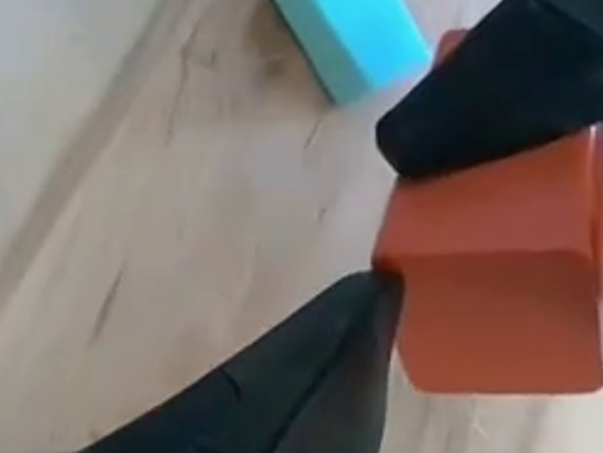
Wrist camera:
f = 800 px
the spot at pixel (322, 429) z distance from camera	77mm
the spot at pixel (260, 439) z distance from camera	66mm
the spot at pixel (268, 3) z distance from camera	214mm
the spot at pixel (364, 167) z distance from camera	218mm
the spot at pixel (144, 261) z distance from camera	183mm
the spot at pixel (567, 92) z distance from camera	106mm
